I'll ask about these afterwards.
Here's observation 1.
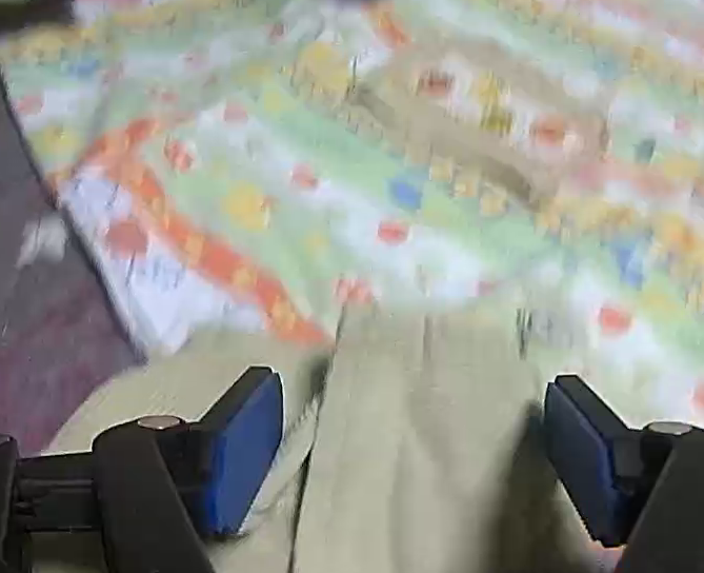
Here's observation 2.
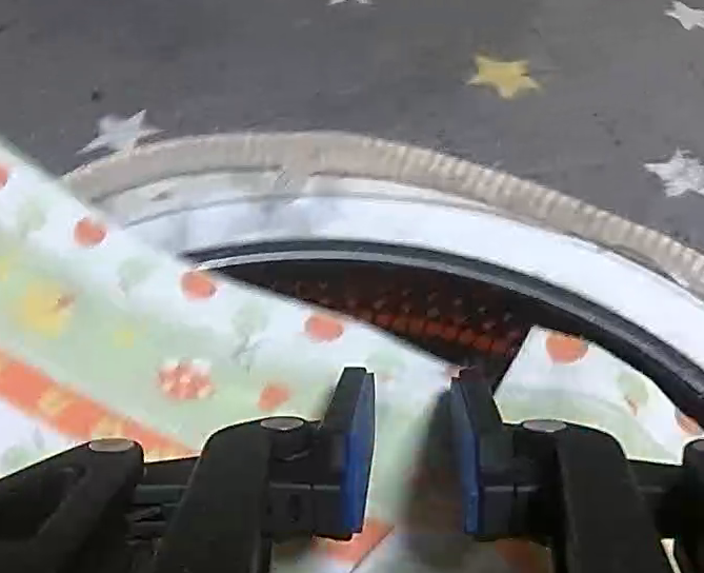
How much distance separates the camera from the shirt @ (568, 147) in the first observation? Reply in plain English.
I'd say 25.5 cm.

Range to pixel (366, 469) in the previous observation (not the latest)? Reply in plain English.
Depth: 15.6 cm.

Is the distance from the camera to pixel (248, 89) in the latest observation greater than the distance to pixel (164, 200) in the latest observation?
Yep.

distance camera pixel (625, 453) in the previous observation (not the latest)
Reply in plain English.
Its depth is about 10.2 cm.

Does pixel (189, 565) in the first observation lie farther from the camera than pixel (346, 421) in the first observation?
Nope.

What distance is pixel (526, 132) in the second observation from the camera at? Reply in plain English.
Pixel (526, 132) in the second observation sits about 23.0 cm away.

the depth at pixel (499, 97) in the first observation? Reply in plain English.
Somewhere near 27.3 cm.

